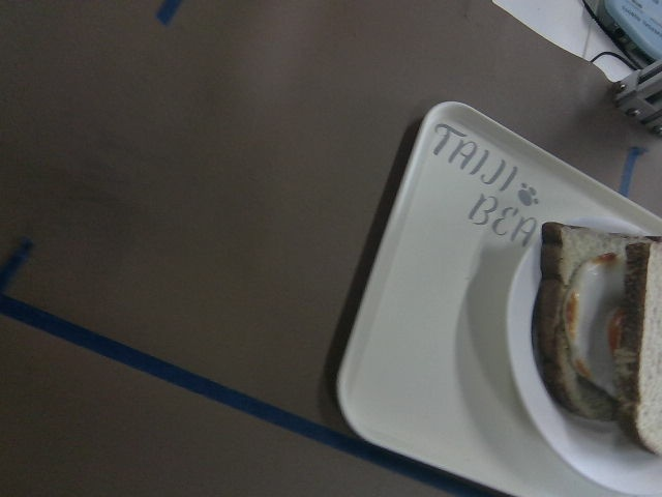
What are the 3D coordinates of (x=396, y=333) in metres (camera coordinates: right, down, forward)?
(0.047, 0.059, 0.345)

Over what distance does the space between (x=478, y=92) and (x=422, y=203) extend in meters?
0.118

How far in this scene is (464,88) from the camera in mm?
410

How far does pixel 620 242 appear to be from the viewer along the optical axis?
1.205ft

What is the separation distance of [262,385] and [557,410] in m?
0.208

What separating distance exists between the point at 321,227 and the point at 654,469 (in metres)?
0.294

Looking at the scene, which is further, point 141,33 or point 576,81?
point 576,81

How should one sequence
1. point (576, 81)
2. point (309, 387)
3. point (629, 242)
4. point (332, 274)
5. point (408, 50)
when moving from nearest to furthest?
point (309, 387), point (332, 274), point (629, 242), point (408, 50), point (576, 81)

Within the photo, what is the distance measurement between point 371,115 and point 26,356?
28.7 cm

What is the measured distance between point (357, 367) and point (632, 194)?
0.283 meters

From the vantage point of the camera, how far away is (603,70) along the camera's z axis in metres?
0.449

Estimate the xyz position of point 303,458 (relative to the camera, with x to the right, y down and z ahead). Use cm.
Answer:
(-1.8, 13.5, 31.5)

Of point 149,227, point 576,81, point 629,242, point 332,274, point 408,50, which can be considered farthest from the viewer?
point 576,81

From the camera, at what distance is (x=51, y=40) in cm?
30.1

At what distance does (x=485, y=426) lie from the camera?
33.6cm

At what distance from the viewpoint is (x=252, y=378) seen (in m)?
0.307

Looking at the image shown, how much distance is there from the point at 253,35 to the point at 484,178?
20.8 cm

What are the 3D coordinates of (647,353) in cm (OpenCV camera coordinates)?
(21.3, 6.9, 32.4)

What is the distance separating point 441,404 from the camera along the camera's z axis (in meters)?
0.336

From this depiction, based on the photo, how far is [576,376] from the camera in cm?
33.8

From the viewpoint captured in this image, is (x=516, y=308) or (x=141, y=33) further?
(x=516, y=308)

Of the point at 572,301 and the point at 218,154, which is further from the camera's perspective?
the point at 572,301

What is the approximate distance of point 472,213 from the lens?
37.9 cm
